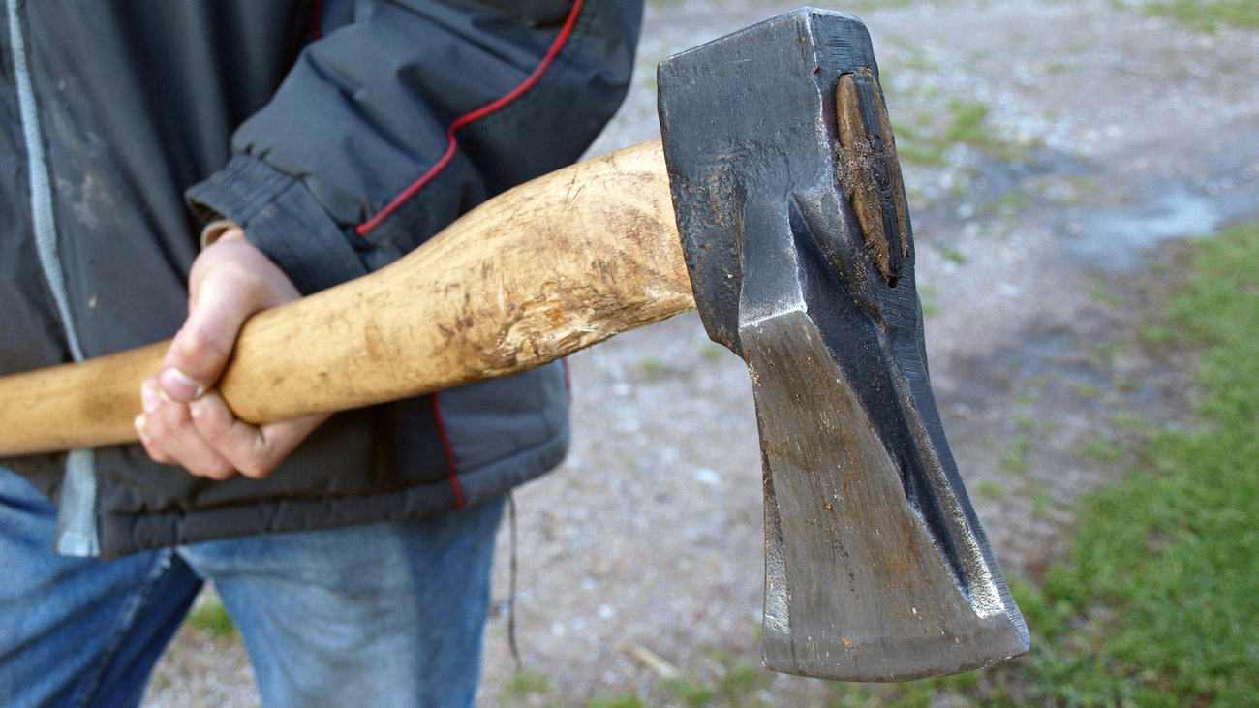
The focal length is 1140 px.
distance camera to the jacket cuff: 28 inches
